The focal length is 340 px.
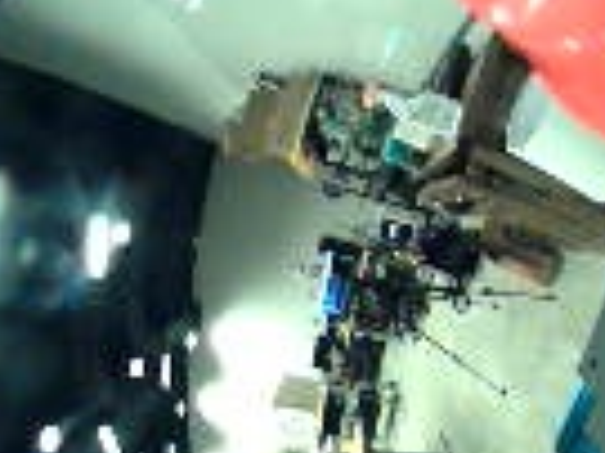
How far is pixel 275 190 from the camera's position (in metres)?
5.989

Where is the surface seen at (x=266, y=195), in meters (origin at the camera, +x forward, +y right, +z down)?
(6.025, -0.593, -0.517)

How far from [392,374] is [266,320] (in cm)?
241.0

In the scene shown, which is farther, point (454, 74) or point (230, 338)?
point (230, 338)

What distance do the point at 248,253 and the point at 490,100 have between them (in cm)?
532.8

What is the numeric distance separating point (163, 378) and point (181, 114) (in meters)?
3.961

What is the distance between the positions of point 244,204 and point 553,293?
5.302 metres

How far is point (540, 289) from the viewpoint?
1.469 metres

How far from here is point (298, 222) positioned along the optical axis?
5802mm

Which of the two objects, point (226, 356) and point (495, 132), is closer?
point (495, 132)

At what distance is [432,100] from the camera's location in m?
0.916

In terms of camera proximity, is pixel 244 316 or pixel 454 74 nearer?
pixel 454 74

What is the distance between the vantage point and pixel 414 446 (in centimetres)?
261.7

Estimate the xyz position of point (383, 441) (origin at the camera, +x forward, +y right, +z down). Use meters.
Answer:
(3.530, 0.817, 2.577)

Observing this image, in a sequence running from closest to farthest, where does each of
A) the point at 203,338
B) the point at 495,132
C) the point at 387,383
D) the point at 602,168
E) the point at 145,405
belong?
the point at 602,168 → the point at 495,132 → the point at 387,383 → the point at 145,405 → the point at 203,338

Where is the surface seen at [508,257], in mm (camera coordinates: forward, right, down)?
(1429, 959, 107)

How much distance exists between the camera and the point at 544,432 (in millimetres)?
1037

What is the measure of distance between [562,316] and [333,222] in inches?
176.98

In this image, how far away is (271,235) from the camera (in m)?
5.904

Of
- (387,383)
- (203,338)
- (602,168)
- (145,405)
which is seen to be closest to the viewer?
(602,168)

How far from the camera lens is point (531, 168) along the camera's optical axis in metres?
0.846

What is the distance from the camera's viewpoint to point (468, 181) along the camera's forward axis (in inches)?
39.43

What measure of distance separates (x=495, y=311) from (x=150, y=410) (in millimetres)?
5512
